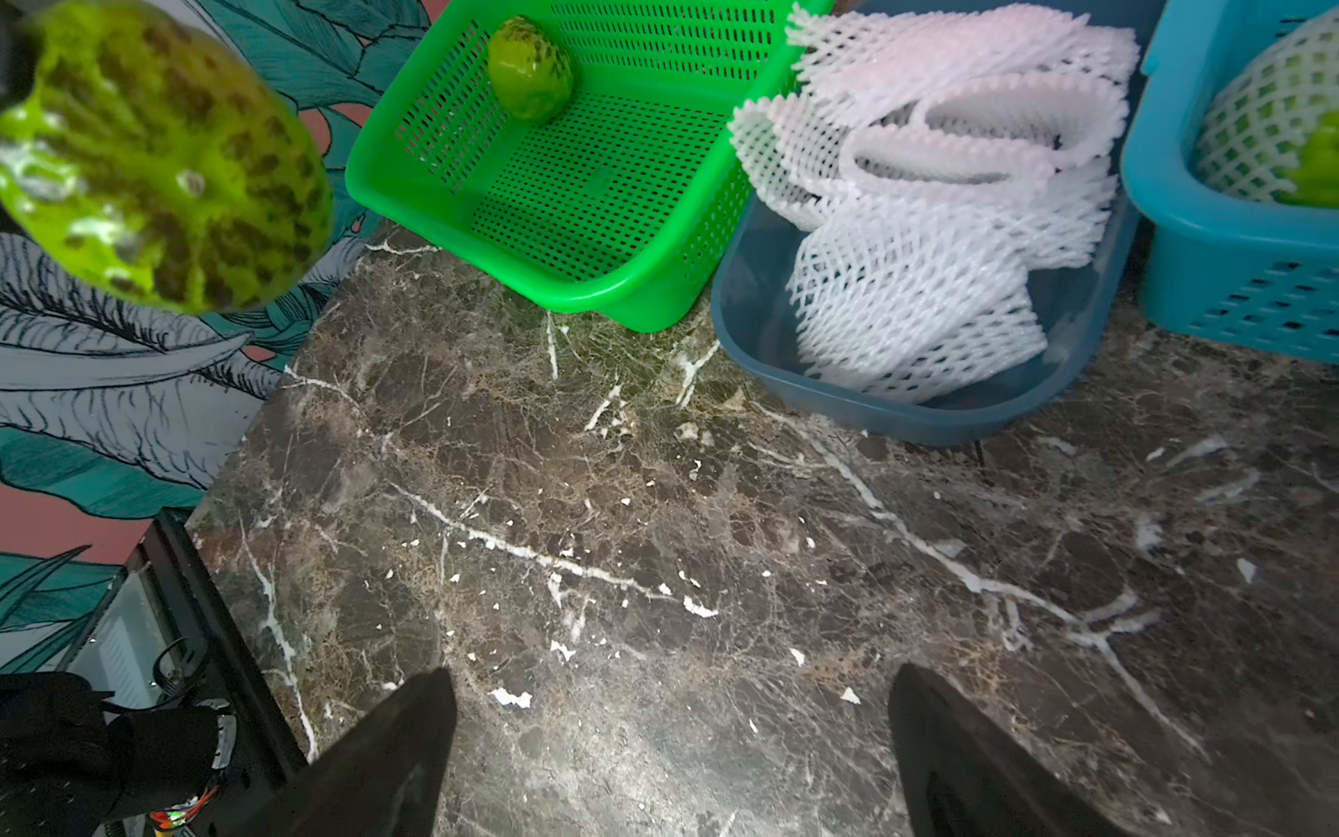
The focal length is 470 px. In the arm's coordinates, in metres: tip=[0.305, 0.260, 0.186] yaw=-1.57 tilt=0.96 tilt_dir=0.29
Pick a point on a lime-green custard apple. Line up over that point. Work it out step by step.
Lime-green custard apple: at (164, 181)
Spot straight below the gripper: (791, 681)
Gap right in the picture ≈ -0.118 m
Gap up in the picture ≈ 0.113 m
Picture right, in the arm's axes = (cos(yaw), sin(yaw)) = (cos(-1.57), sin(-1.57)) = (0.001, -1.000)
Picture up, in the arm's axes = (-sin(yaw), cos(yaw)) = (1.000, 0.001)
Move = gap right · picture right + gap up · picture up = -0.118 · (0.001, -1.000) + 0.113 · (1.000, 0.001) = (0.113, 0.118) m
Target = tip + move = (0.305, 0.260) + (0.113, 0.118) = (0.418, 0.378) m
Distance to move = √(0.113² + 0.118²) = 0.163 m
Already lined up (within 0.02 m)? 0.163 ≥ 0.02, so no
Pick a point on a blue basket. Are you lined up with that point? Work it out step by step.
Blue basket: at (760, 315)
Spot straight below the gripper: (791, 681)
Gap right in the picture ≈ 0.006 m, ignoring height (the point only appears left of the landing spot because of the viewpoint)
Gap up in the picture ≈ 0.184 m
Picture right, in the arm's axes = (cos(yaw), sin(yaw)) = (cos(-1.57), sin(-1.57)) = (0.001, -1.000)
Picture up, in the arm's axes = (-sin(yaw), cos(yaw)) = (1.000, 0.001)
Move = gap right · picture right + gap up · picture up = 0.006 · (0.001, -1.000) + 0.184 · (1.000, 0.001) = (0.184, -0.006) m
Target = tip + move = (0.305, 0.260) + (0.184, -0.006) = (0.489, 0.254) m
Distance to move = √(0.184² + (-0.006)²) = 0.184 m
Lined up (within 0.02 m)? 0.184 ≥ 0.02, so no
